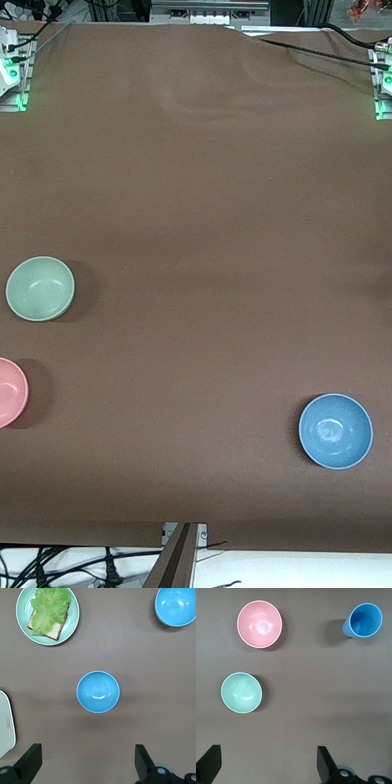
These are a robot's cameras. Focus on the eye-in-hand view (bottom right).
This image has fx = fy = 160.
the green bowl at (241, 693) width (real): 13.8 centimeters
width across the pink bowl at (260, 623): 13.7 centimeters
proximity winner the blue cup at (364, 621) vs the green bowl at (241, 693): the blue cup
Euclidean the green bowl at (241, 693)–the blue cup at (364, 621): 45.6 centimeters
the pink bowl at (260, 623) depth value: 52.4 centimeters
